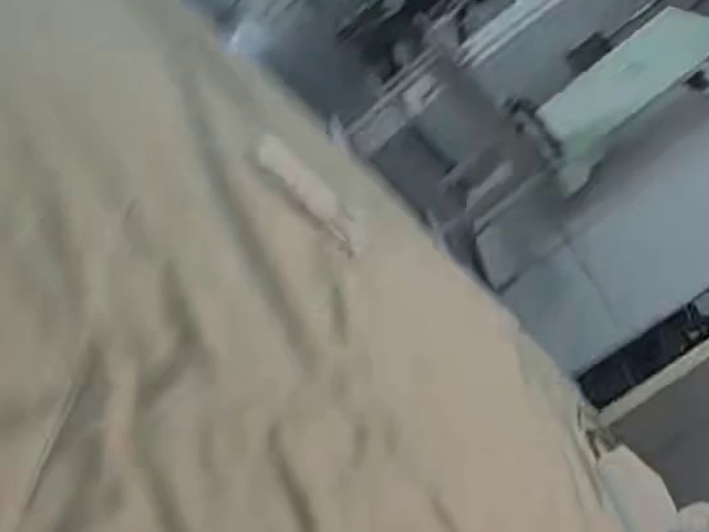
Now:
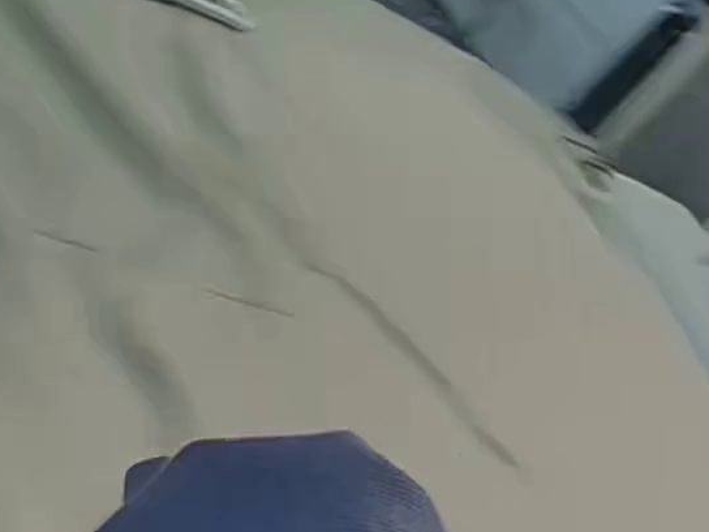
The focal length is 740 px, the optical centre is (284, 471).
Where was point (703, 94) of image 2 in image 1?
[702, 390]
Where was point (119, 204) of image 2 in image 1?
[284, 370]
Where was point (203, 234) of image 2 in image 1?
[335, 413]
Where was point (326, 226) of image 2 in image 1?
[411, 434]
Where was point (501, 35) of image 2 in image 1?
[528, 297]
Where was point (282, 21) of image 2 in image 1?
[385, 252]
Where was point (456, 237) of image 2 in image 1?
[494, 470]
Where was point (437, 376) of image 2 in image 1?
out of view
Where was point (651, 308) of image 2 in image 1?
out of view
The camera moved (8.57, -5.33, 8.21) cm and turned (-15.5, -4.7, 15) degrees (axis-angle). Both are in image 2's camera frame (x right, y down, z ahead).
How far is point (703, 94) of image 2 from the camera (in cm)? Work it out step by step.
Match in image 1: (702, 390)
Lens distortion: too large to triangulate
Depth by eye ≈ 101.9 cm
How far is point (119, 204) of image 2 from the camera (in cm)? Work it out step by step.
Match in image 1: (284, 370)
Lens distortion: too large to triangulate
Depth by eye ≈ 34.7 cm
